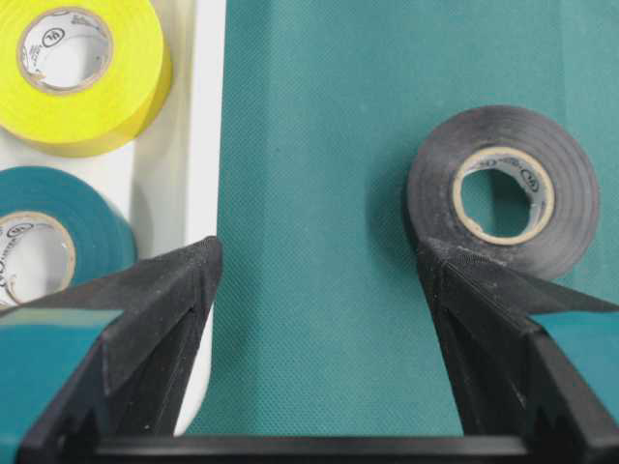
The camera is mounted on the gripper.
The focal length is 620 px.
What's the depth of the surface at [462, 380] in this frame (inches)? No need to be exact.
Around 5 inches
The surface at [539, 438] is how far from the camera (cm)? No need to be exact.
Around 9 centimetres
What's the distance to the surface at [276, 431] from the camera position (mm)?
Around 224 millimetres
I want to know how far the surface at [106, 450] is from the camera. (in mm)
Around 84 millimetres
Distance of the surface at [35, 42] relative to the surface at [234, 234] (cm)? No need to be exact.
Around 11 centimetres
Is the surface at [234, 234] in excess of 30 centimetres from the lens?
No
